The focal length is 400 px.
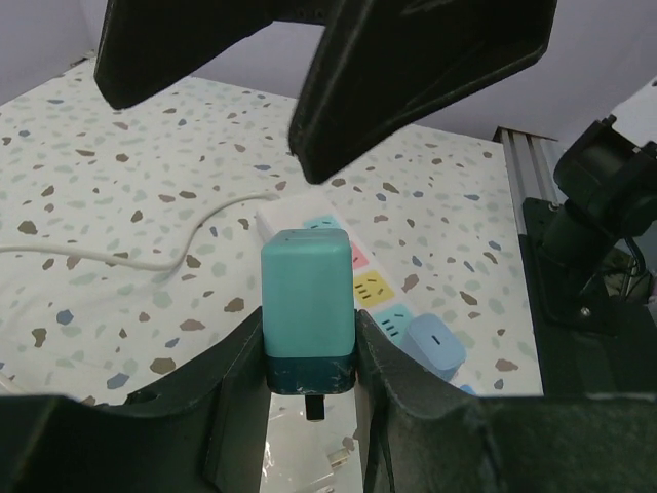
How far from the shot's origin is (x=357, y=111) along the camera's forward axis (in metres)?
0.082

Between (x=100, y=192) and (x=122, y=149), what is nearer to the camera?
(x=100, y=192)

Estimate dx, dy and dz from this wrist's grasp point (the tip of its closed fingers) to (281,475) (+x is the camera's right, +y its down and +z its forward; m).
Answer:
(-0.024, 0.113, 0.094)

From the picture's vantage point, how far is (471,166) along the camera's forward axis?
1.885 ft

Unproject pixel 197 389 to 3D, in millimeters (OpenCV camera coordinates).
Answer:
(-26, 26, 75)

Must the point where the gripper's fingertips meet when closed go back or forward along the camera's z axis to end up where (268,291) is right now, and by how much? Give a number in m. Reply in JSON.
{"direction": "back", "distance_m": 0.038}

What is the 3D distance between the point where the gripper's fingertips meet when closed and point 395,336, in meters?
0.189

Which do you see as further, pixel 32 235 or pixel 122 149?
pixel 122 149

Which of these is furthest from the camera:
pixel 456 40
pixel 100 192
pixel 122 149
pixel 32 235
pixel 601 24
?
pixel 601 24

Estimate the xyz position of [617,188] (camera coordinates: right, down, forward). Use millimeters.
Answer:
(242, -52, 339)

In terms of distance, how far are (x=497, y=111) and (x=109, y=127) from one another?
581mm

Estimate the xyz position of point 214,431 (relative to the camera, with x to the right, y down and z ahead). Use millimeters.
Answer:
(-23, 34, 74)

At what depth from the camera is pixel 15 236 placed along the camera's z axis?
0.383 m

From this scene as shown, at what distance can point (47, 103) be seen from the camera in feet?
1.831

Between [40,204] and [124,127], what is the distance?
0.170 metres

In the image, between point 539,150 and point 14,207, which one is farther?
point 539,150

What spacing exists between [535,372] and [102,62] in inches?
14.68

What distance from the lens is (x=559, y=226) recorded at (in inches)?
16.44

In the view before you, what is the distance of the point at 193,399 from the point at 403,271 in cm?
35.8

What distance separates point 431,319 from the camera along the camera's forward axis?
285mm

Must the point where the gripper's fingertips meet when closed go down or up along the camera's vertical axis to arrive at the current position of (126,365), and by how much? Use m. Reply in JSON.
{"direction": "down", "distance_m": 0.065}

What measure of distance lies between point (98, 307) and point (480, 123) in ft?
1.999

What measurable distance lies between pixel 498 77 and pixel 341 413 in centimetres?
26.3

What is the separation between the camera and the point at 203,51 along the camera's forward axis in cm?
14.6

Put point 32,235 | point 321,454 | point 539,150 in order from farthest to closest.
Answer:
point 539,150, point 32,235, point 321,454

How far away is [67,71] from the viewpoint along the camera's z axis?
25.04 inches

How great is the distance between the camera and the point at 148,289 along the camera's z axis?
361 mm
